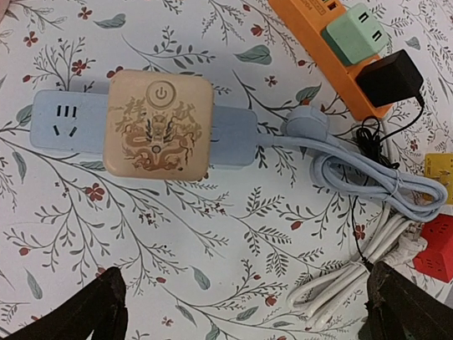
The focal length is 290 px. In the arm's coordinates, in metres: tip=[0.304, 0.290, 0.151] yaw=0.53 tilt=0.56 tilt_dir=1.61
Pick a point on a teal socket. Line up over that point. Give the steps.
Teal socket: at (355, 35)
Spot straight below the gripper: (196, 211)
Gap right in the image ~ 0.113 m
Gap up in the image ~ 0.136 m
Image right, in the arm's axes = (cos(yaw), sin(yaw)) = (cos(0.53), sin(0.53)) = (0.863, 0.506)
Image up, in the arm's axes = (-sin(yaw), cos(yaw)) = (-0.506, 0.863)
Move = gap right * image right + gap up * image up = 0.113 * (0.863, 0.506) + 0.136 * (-0.506, 0.863) = (0.029, 0.175) m
Target = tip + move = (0.304, 0.290) + (0.029, 0.175) = (0.333, 0.465) m
Distance to move = sqrt(0.029**2 + 0.175**2) = 0.177 m
Lined up already (within 0.02 m)? 0.177 >= 0.02, so no
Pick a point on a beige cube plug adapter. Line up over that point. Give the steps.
Beige cube plug adapter: at (159, 119)
Spot straight below the gripper: (196, 211)
Gap right in the image ~ -0.028 m
Gap up in the image ~ 0.065 m
Image right, in the arm's axes = (cos(yaw), sin(yaw)) = (cos(0.53), sin(0.53)) = (0.863, 0.506)
Image up, in the arm's axes = (-sin(yaw), cos(yaw)) = (-0.506, 0.863)
Move = gap right * image right + gap up * image up = -0.028 * (0.863, 0.506) + 0.065 * (-0.506, 0.863) = (-0.057, 0.042) m
Target = tip + move = (0.304, 0.290) + (-0.057, 0.042) = (0.247, 0.332) m
Distance to move = sqrt((-0.057)**2 + 0.042**2) = 0.071 m
Lined up already (within 0.02 m)? 0.071 >= 0.02, so no
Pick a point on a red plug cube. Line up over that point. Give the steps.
Red plug cube: at (446, 235)
Spot straight below the gripper: (196, 211)
Gap right in the image ~ 0.268 m
Gap up in the image ~ -0.054 m
Image right, in the arm's axes = (cos(yaw), sin(yaw)) = (cos(0.53), sin(0.53)) = (0.863, 0.506)
Image up, in the arm's axes = (-sin(yaw), cos(yaw)) = (-0.506, 0.863)
Move = gap right * image right + gap up * image up = 0.268 * (0.863, 0.506) + (-0.054) * (-0.506, 0.863) = (0.259, 0.089) m
Target = tip + move = (0.304, 0.290) + (0.259, 0.089) = (0.563, 0.379) m
Distance to move = sqrt(0.259**2 + 0.089**2) = 0.274 m
Lined up already (within 0.02 m)? 0.274 >= 0.02, so no
